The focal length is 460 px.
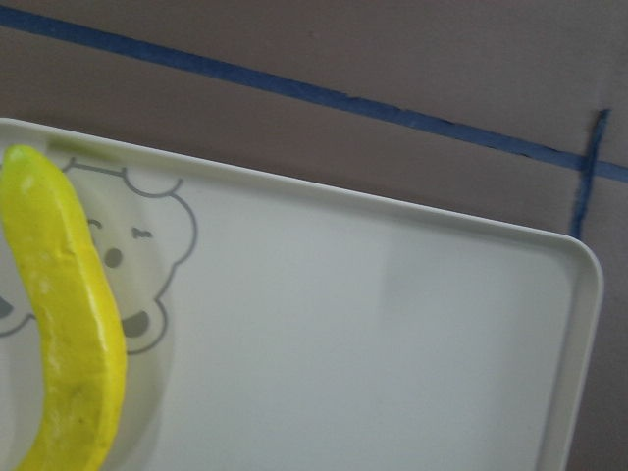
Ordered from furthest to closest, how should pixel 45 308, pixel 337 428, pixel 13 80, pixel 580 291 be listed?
pixel 580 291 → pixel 337 428 → pixel 13 80 → pixel 45 308

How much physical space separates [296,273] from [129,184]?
10.4 cm

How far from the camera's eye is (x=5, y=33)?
0.765 ft

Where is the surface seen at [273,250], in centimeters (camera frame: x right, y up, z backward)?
(-2.4, -0.7, -26.1)

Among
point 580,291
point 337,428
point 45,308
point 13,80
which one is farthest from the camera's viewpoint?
point 580,291

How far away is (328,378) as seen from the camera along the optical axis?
0.270 meters

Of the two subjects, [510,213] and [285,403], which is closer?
[285,403]

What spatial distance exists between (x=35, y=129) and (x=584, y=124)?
1.066ft

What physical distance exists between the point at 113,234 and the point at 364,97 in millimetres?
161

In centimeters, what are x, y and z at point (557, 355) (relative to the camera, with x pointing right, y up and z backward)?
(15.8, -7.7, -29.6)

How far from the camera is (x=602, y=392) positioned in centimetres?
30.7

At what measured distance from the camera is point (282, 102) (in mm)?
261

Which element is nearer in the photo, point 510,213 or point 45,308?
point 45,308

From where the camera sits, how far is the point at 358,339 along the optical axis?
27.2cm

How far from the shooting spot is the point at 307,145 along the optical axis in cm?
26.4

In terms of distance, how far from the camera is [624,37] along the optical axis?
30.2 centimetres

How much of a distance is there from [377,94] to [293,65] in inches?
2.04

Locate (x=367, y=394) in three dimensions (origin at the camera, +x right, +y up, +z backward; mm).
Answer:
(32, -94, -274)

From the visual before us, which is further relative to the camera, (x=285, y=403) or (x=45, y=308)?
(x=285, y=403)

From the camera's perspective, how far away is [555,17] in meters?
0.292

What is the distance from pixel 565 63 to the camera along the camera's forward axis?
0.964 ft

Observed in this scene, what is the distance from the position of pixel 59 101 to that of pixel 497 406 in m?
0.312

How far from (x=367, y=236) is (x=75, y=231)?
6.10 inches
